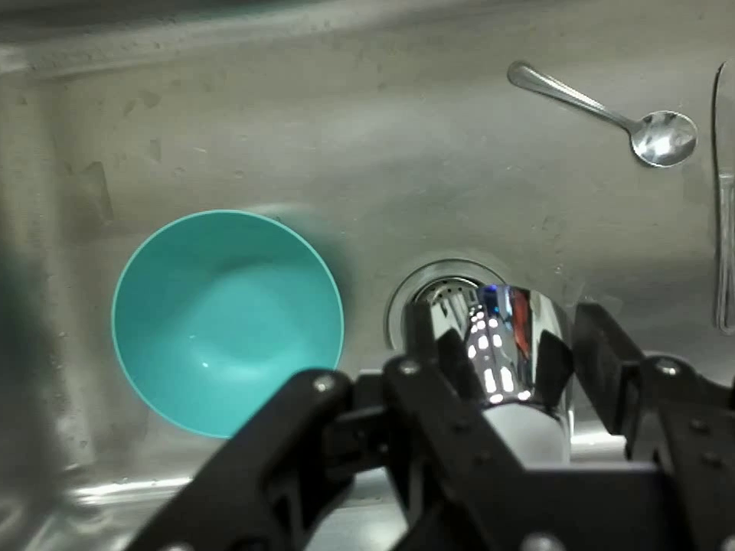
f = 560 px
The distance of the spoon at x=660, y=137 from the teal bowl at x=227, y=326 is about 38.5 centimeters.
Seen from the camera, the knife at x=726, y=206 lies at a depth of 44.2 centimeters.
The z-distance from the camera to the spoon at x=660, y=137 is 43.8 centimeters.
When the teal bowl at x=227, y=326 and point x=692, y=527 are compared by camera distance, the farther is the teal bowl at x=227, y=326.
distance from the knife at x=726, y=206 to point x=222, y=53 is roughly 42.5 centimeters
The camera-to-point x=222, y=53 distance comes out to 45.3 centimeters.
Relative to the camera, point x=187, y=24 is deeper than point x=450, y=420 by 35.3 centimeters.
